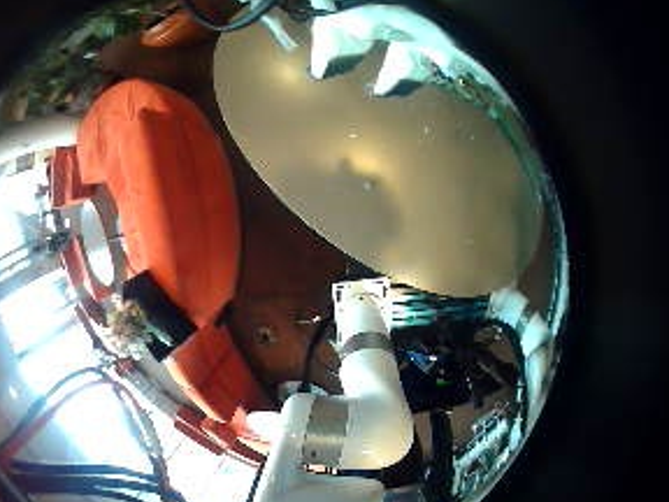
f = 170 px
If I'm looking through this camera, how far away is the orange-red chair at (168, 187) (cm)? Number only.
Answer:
41.5
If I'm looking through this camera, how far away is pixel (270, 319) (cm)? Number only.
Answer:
119.5
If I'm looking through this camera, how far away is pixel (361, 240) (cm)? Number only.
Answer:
30.6
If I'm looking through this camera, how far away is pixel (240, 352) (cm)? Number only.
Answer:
129.6
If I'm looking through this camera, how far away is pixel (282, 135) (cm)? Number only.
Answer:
26.1
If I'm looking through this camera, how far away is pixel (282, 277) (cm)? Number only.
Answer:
110.7
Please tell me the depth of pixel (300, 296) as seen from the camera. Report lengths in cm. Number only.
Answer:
114.1
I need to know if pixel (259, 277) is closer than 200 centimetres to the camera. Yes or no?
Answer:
Yes.
